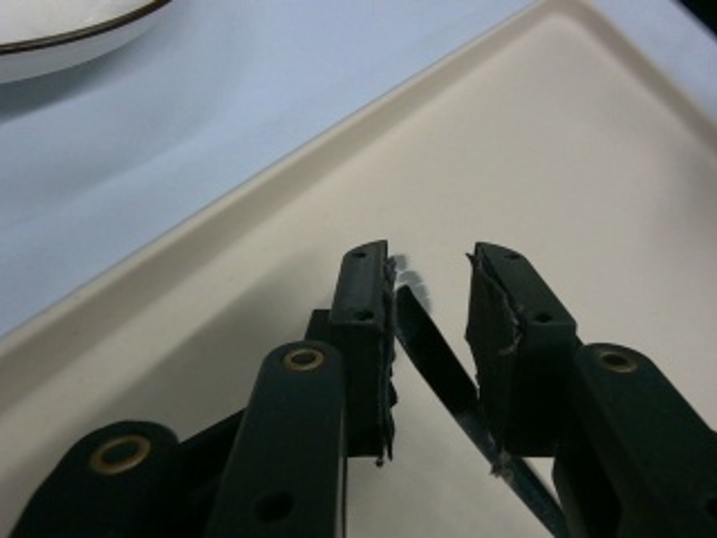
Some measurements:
The range from the camera to the surface at (x=84, y=196) is 12 centimetres.
The distance between the lens and the surface at (x=637, y=267) is 20 centimetres.
Subtracting the depth of the surface at (x=229, y=225) from that of the surface at (x=570, y=70) gives 14 centimetres.
